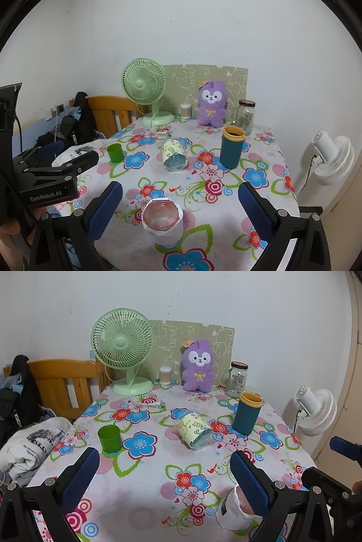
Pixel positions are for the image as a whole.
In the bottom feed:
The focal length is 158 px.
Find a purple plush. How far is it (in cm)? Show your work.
Position in the image: (197, 366)
Edges: (182, 365), (214, 365)
Size in the image = 214 - 182 = 32 px
Actual size ≈ 13.3 cm
Distance from the camera = focal length · actual size / size in the image = 158 · 13.3 / 32 = 65.7 cm
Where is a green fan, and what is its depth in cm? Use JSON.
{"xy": [124, 353], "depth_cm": 48.7}
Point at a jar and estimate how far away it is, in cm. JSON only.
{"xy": [236, 378], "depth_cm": 57.4}
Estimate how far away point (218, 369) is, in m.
0.701
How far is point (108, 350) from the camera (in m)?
0.477
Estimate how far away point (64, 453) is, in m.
0.314
